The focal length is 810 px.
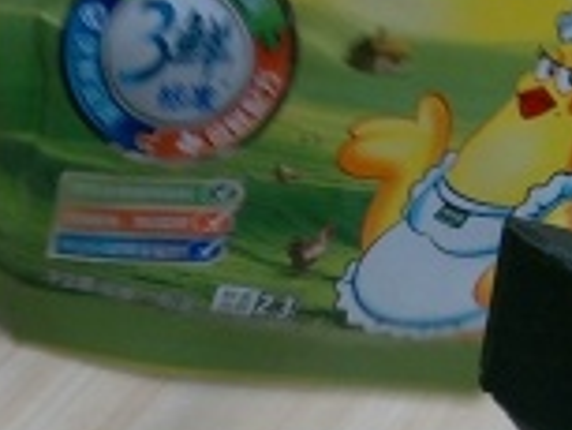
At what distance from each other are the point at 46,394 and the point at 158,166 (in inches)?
2.33

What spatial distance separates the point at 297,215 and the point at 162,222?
0.029 m

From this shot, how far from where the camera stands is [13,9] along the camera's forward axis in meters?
0.147

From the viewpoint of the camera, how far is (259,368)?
0.651 ft

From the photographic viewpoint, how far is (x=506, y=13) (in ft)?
0.533

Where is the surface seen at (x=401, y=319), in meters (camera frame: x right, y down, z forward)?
(0.026, 0.025, 0.197)

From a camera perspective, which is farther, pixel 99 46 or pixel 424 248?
pixel 424 248

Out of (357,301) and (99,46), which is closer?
(99,46)

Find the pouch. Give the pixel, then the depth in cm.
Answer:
(364, 50), 16.0 cm

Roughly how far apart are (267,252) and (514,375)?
0.082 metres

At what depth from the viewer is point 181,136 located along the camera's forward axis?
163mm

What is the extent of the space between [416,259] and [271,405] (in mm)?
49

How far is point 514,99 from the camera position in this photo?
6.78 inches

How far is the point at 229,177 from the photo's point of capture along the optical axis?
0.169m

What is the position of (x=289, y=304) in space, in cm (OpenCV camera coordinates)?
(0.0, 2.1, 18.9)

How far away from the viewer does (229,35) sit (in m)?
0.154

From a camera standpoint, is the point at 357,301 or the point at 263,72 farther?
the point at 357,301

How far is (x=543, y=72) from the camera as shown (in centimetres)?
17.0
